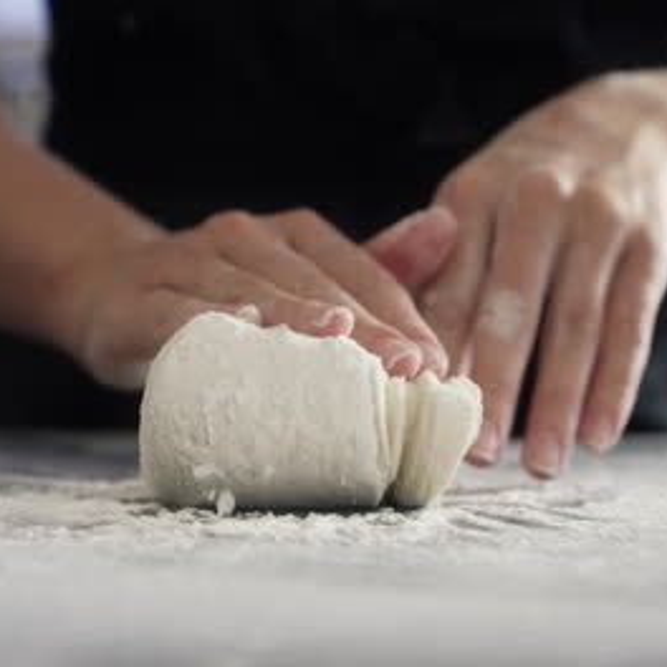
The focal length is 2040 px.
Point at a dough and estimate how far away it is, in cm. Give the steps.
Position in the image: (294, 423)
Edge pixels: (142, 408), (473, 438)
Size in the image = √((473 − 142)² + (438 − 408)²) = 332 px
Real size ≈ 14.0 cm
Depth = focal length × real size ÷ size in the image = 2040 × 14.0 ÷ 332 = 86.0 cm
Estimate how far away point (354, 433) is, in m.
0.855
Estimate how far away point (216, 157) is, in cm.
119.2
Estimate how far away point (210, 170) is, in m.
1.194
